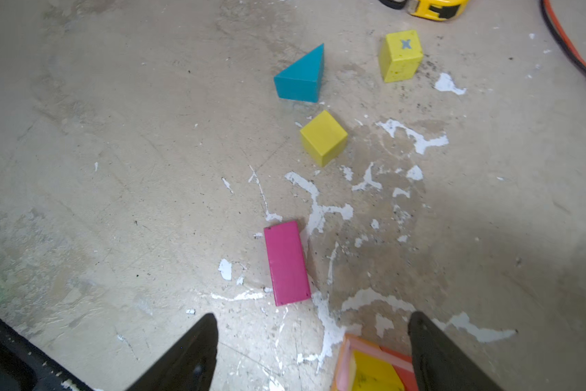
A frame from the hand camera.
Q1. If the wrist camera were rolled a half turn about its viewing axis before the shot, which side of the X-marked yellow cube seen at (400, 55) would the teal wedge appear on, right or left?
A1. Right.

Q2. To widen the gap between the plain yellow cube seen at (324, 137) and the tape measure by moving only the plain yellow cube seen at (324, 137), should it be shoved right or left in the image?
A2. Left.

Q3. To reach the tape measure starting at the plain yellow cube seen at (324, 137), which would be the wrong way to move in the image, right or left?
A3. Left.

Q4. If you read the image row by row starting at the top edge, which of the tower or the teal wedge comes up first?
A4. The teal wedge.

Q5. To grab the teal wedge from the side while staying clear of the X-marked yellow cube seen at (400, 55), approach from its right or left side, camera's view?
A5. Left.

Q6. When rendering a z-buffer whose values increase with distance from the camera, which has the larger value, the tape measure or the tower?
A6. The tape measure.

